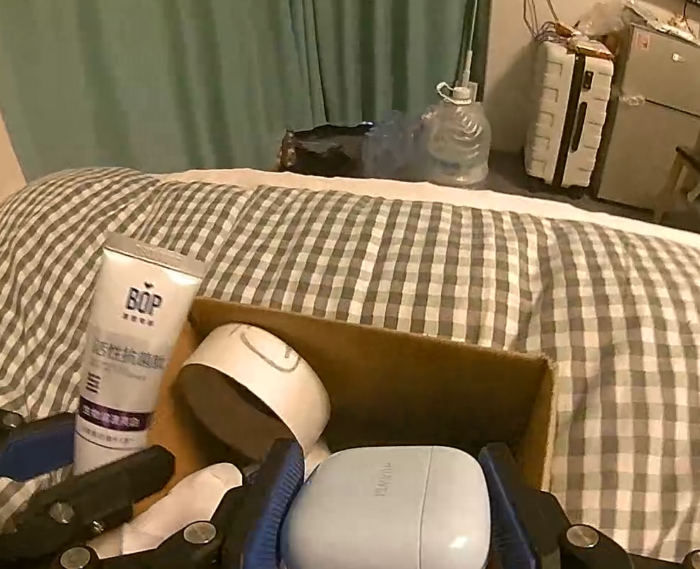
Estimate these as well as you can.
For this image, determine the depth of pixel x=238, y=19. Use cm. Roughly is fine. It's 145 centimetres away.
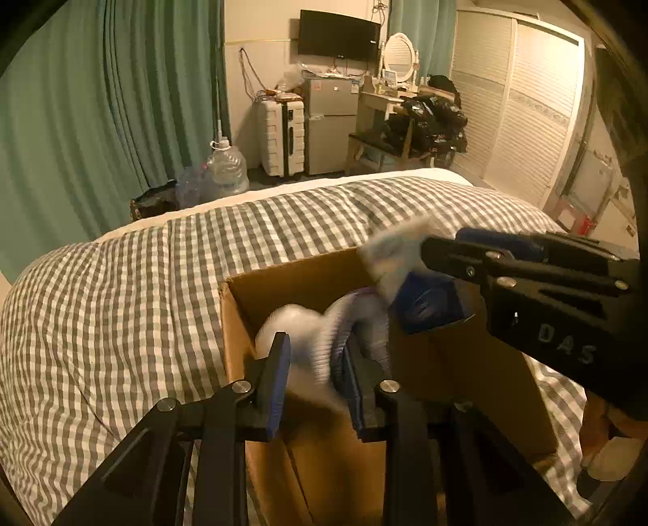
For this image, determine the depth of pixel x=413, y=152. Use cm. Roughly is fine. It's 125 centimetres away.
